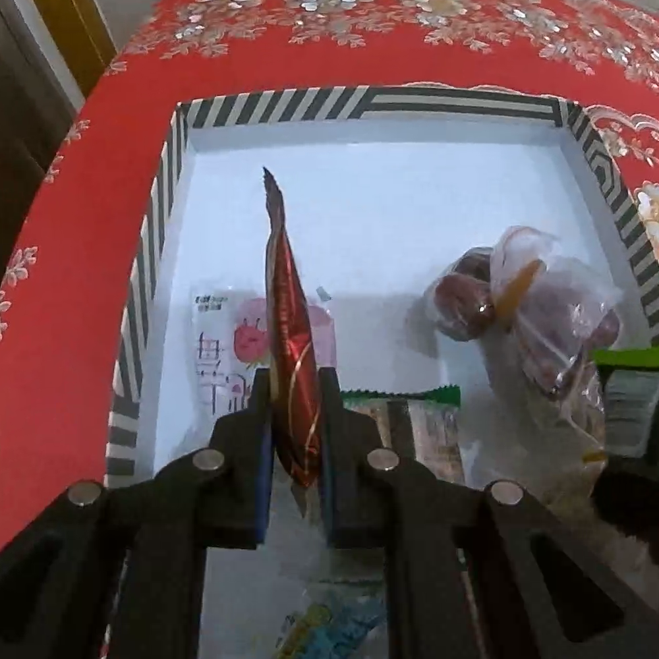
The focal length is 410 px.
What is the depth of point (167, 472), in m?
0.07
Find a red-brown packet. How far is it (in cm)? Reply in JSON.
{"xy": [292, 365], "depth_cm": 9.7}
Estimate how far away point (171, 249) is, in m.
0.18
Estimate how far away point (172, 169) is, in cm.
18.1
